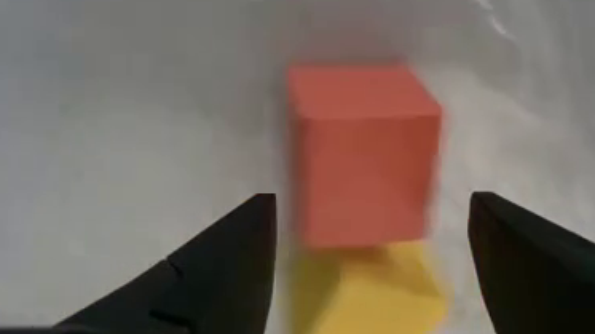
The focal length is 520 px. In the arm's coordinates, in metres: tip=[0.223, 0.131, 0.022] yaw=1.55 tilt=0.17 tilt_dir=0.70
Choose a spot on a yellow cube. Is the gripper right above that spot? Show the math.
Yellow cube: pixel (366, 290)
Where the gripper would land: (386, 221)
Error right in the image ~ -0.005 m
Error up in the image ~ -0.013 m
Image right, in the arm's axes = (cos(yaw), sin(yaw)) = (cos(1.55), sin(1.55)) = (0.021, 1.000)
Image up, in the arm's axes = (-sin(yaw), cos(yaw)) = (-1.000, 0.021)
Move = error right * image right + error up * image up = -0.005 * (0.021, 1.000) + (-0.013) * (-1.000, 0.021) = (0.013, -0.005) m
Target = tip + move = (0.223, 0.131) + (0.013, -0.005) = (0.236, 0.126) m
Length of the move = sqrt(0.013**2 + (-0.005)**2) = 0.014 m
Lined up (within 0.02 m)? 0.014 < 0.02, so yes
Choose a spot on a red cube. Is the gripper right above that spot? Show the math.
Red cube: pixel (366, 112)
Where the gripper would land: (386, 221)
Error right in the image ~ -0.005 m
Error up in the image ~ 0.024 m
Image right, in the arm's axes = (cos(yaw), sin(yaw)) = (cos(1.55), sin(1.55)) = (0.021, 1.000)
Image up, in the arm's axes = (-sin(yaw), cos(yaw)) = (-1.000, 0.021)
Move = error right * image right + error up * image up = -0.005 * (0.021, 1.000) + 0.024 * (-1.000, 0.021) = (-0.024, -0.004) m
Target = tip + move = (0.223, 0.131) + (-0.024, -0.004) = (0.199, 0.127) m
Length of the move = sqrt((-0.024)**2 + (-0.004)**2) = 0.024 m
Lined up (within 0.02 m)? 0.024 >= 0.02, so no
